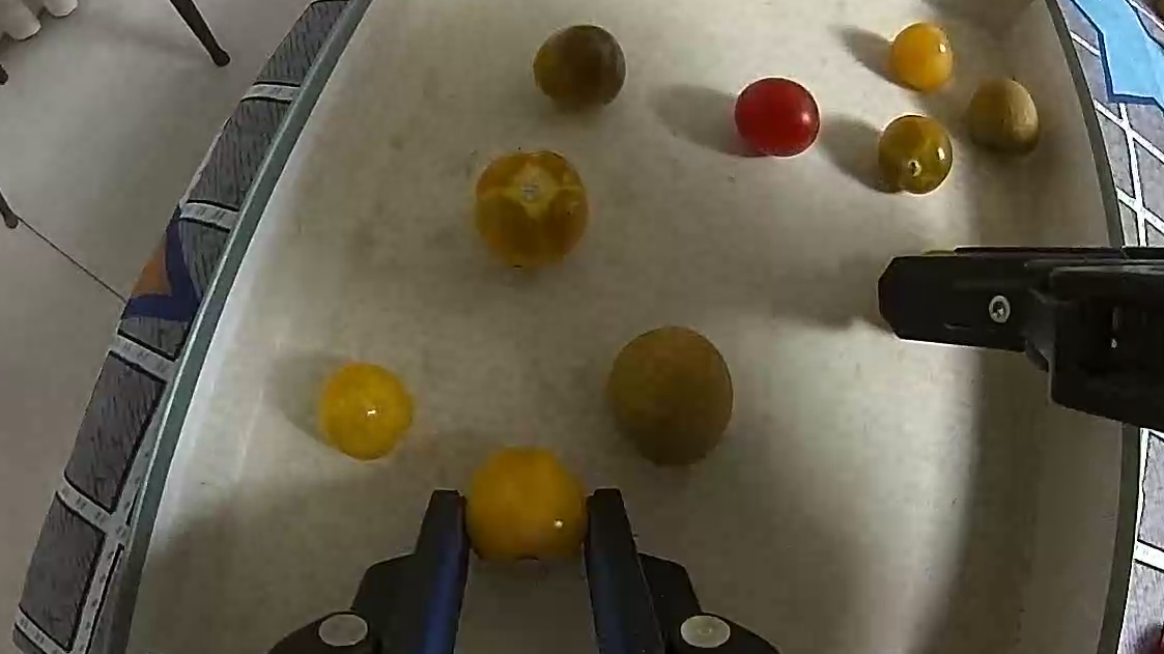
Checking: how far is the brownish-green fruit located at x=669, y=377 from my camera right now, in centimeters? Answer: 11.7 cm
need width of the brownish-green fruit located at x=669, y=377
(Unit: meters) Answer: 0.024 m
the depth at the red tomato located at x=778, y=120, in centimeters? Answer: 14.0 cm
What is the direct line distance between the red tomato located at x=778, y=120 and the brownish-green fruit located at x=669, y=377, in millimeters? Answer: 74 mm
